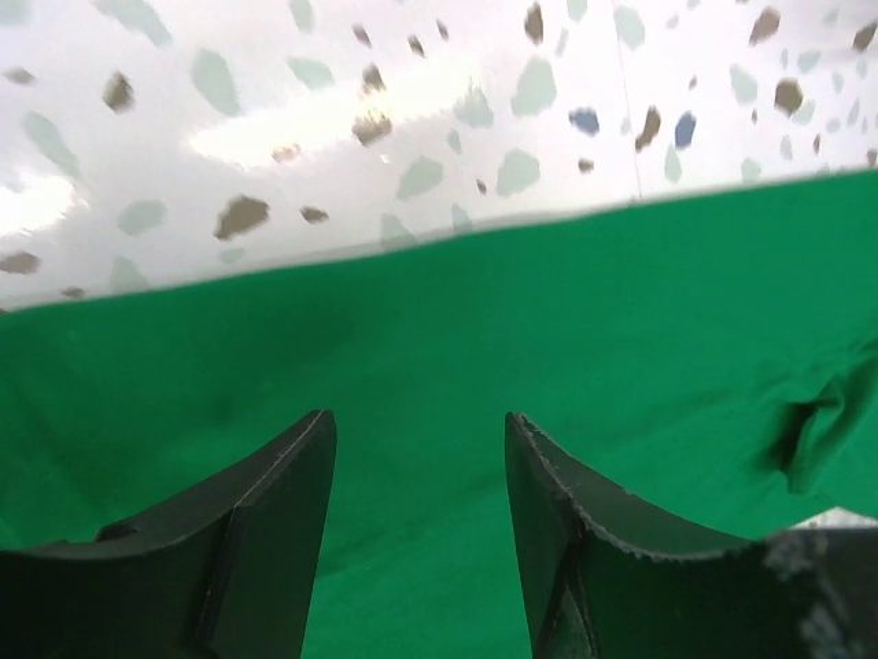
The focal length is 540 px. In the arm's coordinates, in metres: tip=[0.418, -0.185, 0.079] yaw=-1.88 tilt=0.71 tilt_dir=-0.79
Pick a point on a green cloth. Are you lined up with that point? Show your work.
Green cloth: pixel (687, 342)
Where the gripper would land if lowered straight down: (362, 363)
Error right in the picture ≈ 0.168 m
Error up in the picture ≈ -0.005 m (measured in the arm's xy plane; from this camera angle, the point appears above the landing spot)
Picture right, in the arm's axes = (cos(yaw), sin(yaw)) = (cos(-1.88), sin(-1.88)) = (-0.304, -0.953)
Picture up, in the arm's axes = (-sin(yaw), cos(yaw)) = (0.953, -0.304)
Move = error right * picture right + error up * picture up = 0.168 * (-0.304, -0.953) + (-0.005) * (0.953, -0.304) = (-0.056, -0.159) m
Target = tip + move = (0.418, -0.185) + (-0.056, -0.159) = (0.362, -0.344) m
Distance to move = sqrt((-0.056)^2 + (-0.159)^2) = 0.169 m
Lined up (within 0.02 m)? 0.169 >= 0.02, so no
